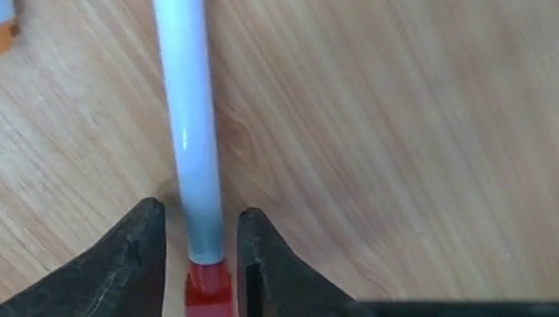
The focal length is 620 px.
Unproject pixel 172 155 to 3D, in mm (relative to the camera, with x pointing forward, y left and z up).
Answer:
(144, 25, 1)

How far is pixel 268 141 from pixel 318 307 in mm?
66

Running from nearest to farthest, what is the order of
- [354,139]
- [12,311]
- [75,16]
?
[12,311] → [75,16] → [354,139]

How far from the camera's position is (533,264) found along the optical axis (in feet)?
0.566

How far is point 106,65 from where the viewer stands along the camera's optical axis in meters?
0.132

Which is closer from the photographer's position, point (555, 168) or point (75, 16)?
point (75, 16)

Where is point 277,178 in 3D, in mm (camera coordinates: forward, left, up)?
(150, 1, -5)

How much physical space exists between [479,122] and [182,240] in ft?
0.254

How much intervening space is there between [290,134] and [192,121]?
0.025 meters

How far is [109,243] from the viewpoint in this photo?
0.112m

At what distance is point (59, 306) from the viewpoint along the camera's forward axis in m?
0.082

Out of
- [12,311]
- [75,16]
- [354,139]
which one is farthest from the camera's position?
[354,139]

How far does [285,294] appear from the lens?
0.089m

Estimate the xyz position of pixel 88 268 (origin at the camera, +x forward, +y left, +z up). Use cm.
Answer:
(9.8, 3.1, -1.8)

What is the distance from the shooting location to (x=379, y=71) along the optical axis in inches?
5.52

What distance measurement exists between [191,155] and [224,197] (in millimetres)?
19

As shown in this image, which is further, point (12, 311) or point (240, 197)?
point (240, 197)

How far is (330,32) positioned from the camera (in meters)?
0.135

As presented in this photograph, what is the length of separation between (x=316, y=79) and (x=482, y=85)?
0.039 meters

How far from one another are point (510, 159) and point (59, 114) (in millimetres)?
109

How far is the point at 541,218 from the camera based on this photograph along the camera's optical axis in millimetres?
165

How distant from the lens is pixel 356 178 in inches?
6.03

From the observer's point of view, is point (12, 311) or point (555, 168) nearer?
point (12, 311)
